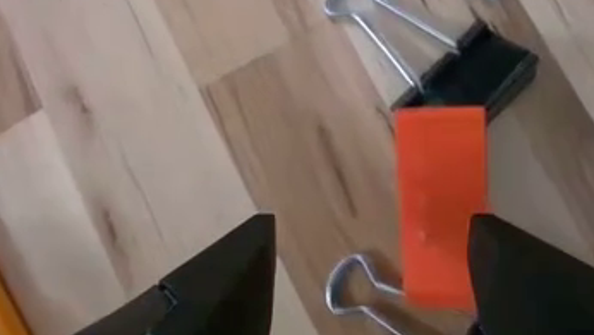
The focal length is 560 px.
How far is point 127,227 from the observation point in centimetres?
16.1

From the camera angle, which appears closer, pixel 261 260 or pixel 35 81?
pixel 261 260

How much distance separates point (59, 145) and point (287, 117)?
0.224ft

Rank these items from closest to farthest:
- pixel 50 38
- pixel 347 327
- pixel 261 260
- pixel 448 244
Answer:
pixel 261 260 < pixel 448 244 < pixel 347 327 < pixel 50 38

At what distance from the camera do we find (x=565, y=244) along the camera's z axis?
13.8 centimetres

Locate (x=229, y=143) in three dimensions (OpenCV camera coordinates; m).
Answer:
(-0.019, -0.007, 0.157)

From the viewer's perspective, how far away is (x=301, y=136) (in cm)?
15.3

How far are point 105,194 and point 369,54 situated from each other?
3.34 inches

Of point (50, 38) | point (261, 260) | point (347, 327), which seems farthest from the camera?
point (50, 38)

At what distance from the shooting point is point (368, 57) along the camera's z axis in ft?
0.49

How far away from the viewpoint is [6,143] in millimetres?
170

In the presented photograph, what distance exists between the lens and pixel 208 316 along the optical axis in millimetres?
67

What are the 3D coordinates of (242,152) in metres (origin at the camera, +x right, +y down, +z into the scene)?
(-0.015, -0.004, 0.156)

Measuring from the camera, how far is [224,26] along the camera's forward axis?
0.521 feet

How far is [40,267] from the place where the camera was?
16.5cm

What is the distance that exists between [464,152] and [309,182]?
46mm

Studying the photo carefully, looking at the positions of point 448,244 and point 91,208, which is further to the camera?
point 91,208

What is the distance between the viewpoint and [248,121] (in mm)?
156

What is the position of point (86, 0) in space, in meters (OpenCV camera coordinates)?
(-0.062, -0.050, 0.168)

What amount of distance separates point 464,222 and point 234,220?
63 mm

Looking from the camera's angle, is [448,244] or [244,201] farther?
[244,201]

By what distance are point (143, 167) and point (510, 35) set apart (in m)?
0.11

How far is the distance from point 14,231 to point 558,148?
0.15 metres
